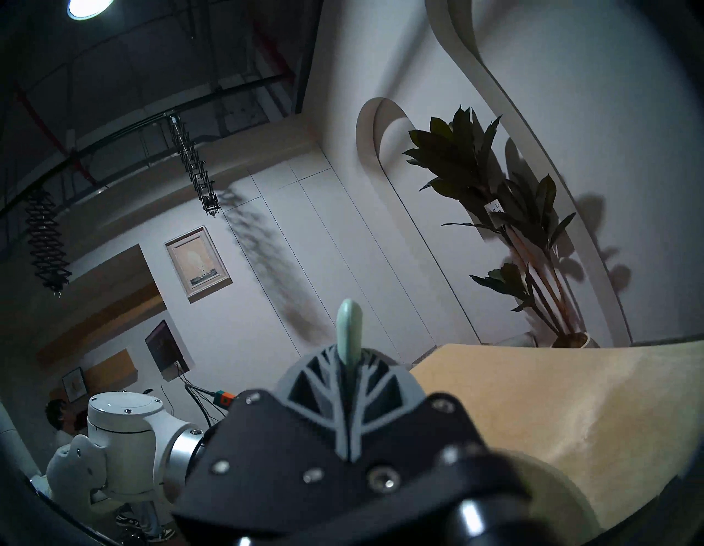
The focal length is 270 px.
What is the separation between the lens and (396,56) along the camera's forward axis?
145.3cm

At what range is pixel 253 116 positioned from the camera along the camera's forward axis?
10.621 ft

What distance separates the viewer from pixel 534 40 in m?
0.933

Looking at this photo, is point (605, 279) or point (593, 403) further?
point (605, 279)

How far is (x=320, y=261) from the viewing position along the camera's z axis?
8.236 feet

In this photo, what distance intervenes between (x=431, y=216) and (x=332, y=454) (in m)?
2.299

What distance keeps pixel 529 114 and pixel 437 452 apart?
165.1 centimetres

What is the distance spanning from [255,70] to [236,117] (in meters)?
0.638

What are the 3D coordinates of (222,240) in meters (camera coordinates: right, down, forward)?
(-1.133, -0.292, 2.342)

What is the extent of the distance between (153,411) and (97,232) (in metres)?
2.827

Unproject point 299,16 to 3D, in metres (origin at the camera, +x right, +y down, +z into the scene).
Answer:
(-0.465, -2.439, 2.130)

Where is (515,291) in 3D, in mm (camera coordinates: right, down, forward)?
(817, 88, 1248)

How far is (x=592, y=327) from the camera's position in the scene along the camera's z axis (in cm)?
115.7

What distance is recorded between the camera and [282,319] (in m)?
2.315

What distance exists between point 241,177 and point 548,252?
8.290 ft

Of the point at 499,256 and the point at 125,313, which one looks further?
the point at 125,313

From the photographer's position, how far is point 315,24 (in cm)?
188.6

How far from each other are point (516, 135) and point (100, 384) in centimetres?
382.3

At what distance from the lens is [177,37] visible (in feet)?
6.542

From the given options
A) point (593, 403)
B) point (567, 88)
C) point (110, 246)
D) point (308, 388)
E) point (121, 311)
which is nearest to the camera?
point (308, 388)

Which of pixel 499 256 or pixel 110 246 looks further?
pixel 110 246

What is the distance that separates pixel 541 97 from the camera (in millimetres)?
1070

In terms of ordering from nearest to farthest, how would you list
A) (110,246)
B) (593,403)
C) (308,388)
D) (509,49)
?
(308,388) → (593,403) → (509,49) → (110,246)
